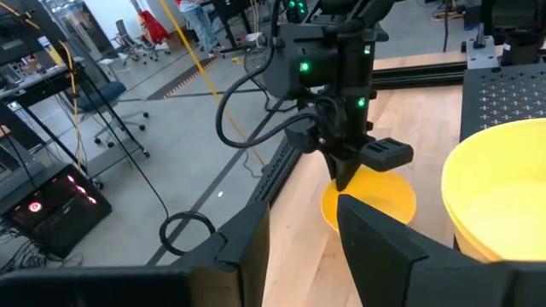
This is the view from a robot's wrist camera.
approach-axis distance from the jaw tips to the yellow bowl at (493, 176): 5 cm
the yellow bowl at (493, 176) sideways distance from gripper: right by 12 cm
